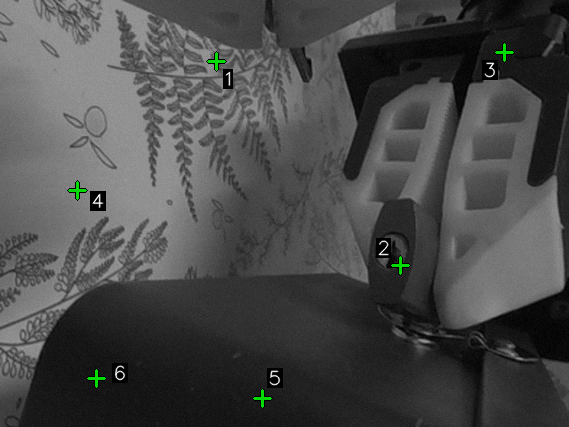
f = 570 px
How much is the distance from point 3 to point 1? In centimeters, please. 10.2 centimetres
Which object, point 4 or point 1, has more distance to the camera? Point 1 is the farther one.
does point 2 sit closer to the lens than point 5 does no
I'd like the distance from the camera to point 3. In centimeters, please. Estimated at 15.3 centimetres.
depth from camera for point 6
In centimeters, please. It's roughly 7.7 centimetres from the lens.
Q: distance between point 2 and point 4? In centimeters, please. Roughly 8.0 centimetres in a straight line.
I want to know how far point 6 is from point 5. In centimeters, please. My estimate is 2.3 centimetres.
